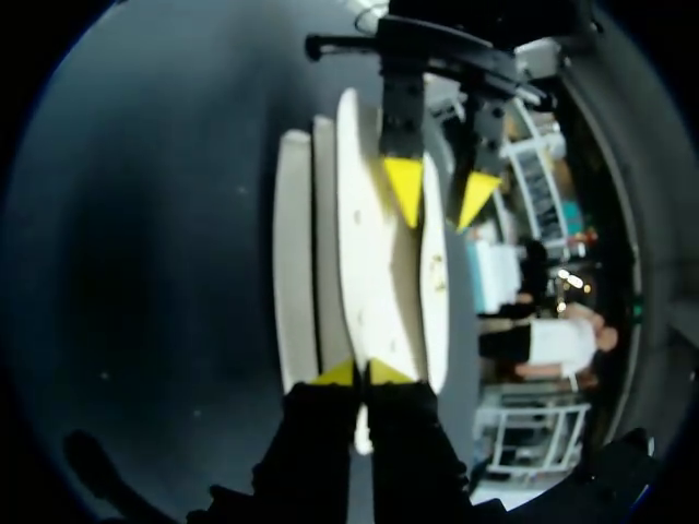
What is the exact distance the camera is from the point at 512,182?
230.3 centimetres

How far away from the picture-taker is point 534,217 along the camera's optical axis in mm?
1974

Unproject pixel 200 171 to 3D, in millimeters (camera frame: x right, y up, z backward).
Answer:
(-94, 59, -105)

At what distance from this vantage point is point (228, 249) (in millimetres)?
117

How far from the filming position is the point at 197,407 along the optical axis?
0.084 meters

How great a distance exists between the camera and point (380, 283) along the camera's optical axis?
0.122 metres

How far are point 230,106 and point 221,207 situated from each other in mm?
85

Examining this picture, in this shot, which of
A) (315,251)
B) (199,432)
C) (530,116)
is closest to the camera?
(199,432)

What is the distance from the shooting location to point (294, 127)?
16.3 cm

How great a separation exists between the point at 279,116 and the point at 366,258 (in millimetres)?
146

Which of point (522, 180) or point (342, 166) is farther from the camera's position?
point (522, 180)

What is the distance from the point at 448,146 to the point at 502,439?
4570 millimetres

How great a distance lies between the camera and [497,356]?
5.698ft

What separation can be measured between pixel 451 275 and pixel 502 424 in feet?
11.403

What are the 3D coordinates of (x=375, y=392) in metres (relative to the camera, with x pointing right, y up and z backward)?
(0.005, -0.042, -0.072)

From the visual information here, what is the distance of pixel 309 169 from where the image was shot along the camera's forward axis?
15.7 cm

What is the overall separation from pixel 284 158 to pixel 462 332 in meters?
0.389

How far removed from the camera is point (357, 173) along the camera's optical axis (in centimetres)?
11.1

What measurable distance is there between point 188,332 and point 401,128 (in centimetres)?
15.0

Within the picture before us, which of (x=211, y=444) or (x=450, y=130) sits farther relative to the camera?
(x=450, y=130)

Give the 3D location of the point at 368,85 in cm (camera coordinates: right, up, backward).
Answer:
(1.4, 29.0, -27.9)

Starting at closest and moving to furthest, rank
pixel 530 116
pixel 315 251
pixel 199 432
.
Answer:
pixel 199 432
pixel 315 251
pixel 530 116
